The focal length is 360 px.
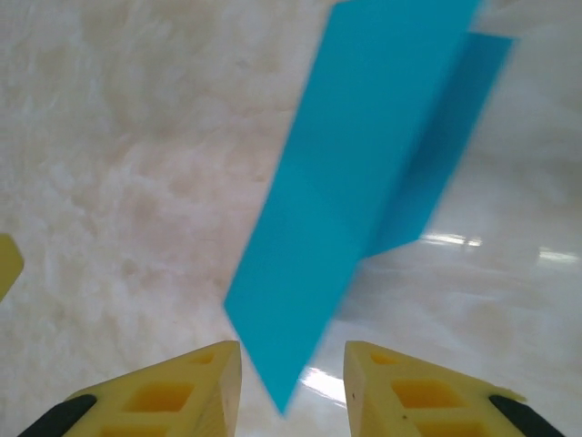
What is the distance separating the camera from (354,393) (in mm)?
80

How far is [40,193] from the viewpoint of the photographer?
35.0 cm

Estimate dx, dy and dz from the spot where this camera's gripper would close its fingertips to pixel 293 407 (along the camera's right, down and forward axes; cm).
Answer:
(0.1, 7.6, 12.1)

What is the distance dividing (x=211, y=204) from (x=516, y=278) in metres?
0.181

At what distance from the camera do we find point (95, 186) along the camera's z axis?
307 mm

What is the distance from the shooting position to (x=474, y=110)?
0.167m

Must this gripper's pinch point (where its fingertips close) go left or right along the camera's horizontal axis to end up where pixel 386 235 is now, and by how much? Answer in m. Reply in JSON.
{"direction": "right", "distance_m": 0.048}

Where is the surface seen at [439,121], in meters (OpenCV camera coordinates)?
(0.072, -0.049, 0.173)

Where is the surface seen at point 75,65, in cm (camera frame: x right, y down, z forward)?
(-19.5, -14.2, 32.0)

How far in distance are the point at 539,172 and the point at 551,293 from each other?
0.174 ft

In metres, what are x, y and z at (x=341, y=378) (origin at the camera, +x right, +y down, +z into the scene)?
(0.028, 0.087, 0.200)

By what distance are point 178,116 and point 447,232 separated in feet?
0.645

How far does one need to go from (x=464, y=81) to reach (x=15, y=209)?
1.415 ft

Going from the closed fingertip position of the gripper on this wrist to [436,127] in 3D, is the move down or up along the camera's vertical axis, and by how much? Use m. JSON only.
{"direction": "up", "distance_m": 0.081}

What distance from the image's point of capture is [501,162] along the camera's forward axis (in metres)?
0.162

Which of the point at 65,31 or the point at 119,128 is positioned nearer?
the point at 119,128

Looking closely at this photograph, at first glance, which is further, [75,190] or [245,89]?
[75,190]

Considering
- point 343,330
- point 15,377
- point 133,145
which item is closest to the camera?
point 343,330

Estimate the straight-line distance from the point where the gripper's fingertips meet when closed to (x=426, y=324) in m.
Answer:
0.109

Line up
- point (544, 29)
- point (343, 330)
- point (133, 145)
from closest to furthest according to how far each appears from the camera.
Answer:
point (544, 29) → point (343, 330) → point (133, 145)

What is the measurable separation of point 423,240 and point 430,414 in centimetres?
13.0

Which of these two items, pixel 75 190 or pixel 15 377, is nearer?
pixel 75 190

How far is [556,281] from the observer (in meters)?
0.153

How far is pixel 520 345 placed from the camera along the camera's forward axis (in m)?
0.159

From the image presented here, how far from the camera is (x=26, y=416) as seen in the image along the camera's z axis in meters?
0.363

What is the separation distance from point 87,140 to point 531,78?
32.5cm

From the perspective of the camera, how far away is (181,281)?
0.258 meters
